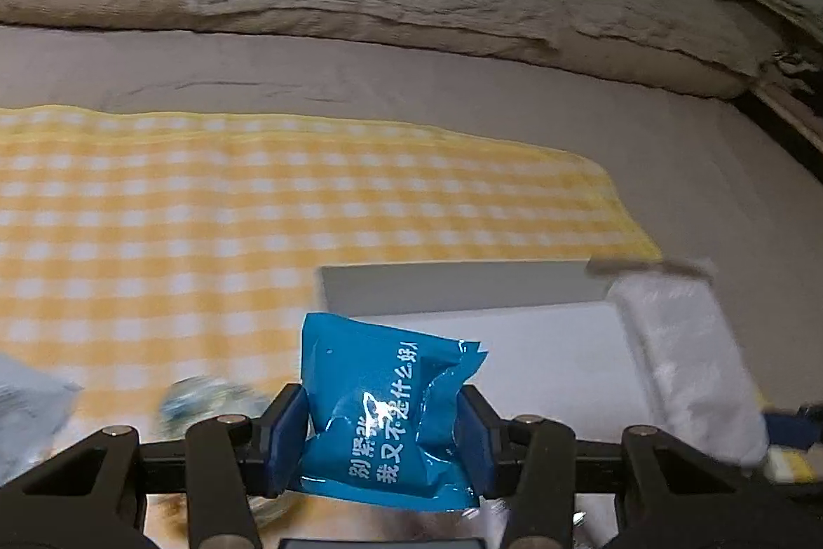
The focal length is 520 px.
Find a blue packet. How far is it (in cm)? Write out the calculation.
Location: (380, 388)
Opposite edges: (384, 505), (395, 329)
Apparent size = √((395 − 384)² + (505 − 329)²) = 176 px
True size ≈ 5.2 cm
Depth = focal length × true size / apparent size = 520 × 5.2 / 176 = 15.4 cm
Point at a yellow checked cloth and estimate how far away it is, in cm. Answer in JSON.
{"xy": [130, 254], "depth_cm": 36.8}
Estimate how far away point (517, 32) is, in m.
0.88
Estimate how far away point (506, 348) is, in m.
0.39
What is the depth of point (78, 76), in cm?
53.0
